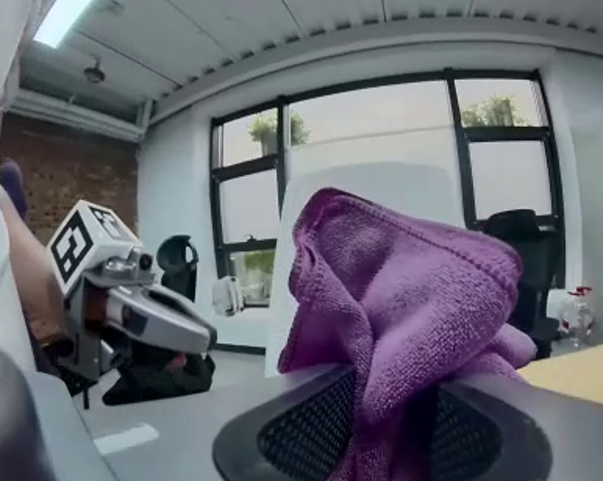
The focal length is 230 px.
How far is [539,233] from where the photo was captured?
762 millimetres

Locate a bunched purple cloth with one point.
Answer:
[403,308]

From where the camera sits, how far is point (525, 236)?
2.743ft

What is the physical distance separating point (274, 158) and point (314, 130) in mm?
497

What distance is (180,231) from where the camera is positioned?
8.686 ft

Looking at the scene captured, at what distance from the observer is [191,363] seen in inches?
46.16

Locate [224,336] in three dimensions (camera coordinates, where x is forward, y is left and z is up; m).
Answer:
(2.455, 0.840, -0.976)

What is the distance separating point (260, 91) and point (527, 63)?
2670mm

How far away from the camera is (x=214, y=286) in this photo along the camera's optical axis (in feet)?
8.011

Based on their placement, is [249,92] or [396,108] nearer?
[396,108]

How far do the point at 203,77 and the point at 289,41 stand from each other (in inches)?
40.31

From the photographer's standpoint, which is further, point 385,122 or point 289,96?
point 289,96

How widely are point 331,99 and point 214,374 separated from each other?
278.5cm

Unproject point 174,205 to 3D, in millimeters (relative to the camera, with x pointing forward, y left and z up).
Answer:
(2681, 1436, 383)

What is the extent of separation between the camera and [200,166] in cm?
264.7

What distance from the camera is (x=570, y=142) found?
3.281 ft

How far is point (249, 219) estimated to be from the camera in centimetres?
263.1
